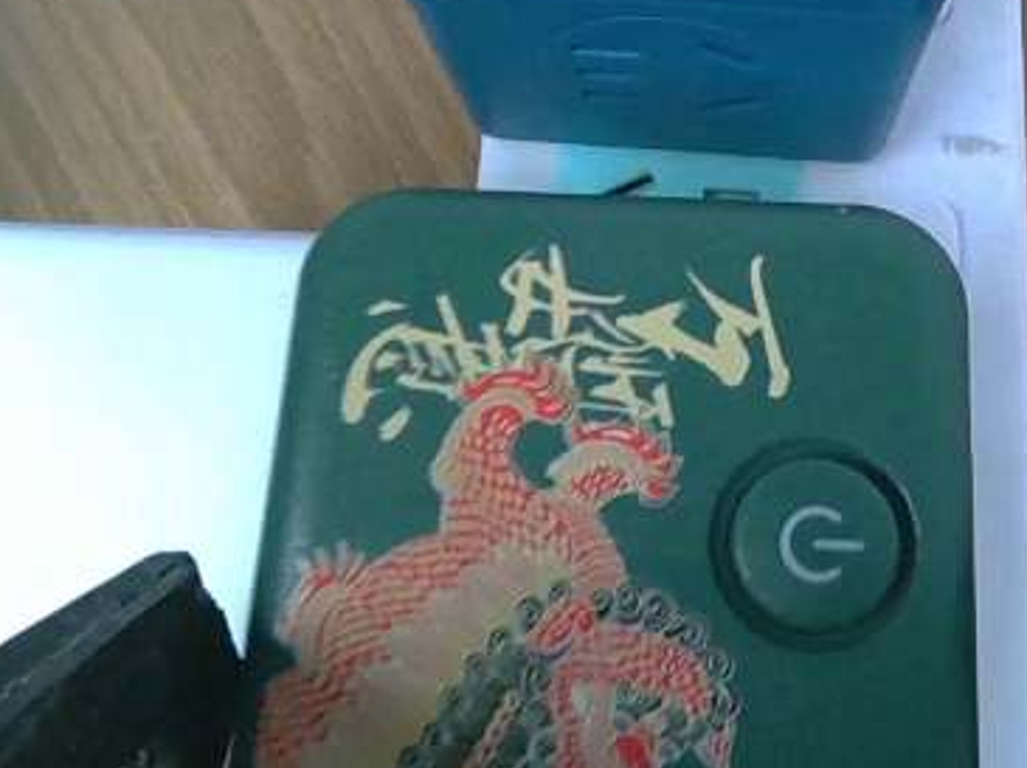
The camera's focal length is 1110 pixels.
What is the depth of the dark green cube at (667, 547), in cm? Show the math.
True size: about 5.4 cm
Endpoints: (263, 547), (969, 547)
Size in pixels = 969 - 263 = 706 px
Depth = focal length * true size / size in pixels = 1110 * 5.4 / 706 = 8.5 cm
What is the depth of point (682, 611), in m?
0.081
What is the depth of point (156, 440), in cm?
10.8
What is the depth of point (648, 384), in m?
0.087
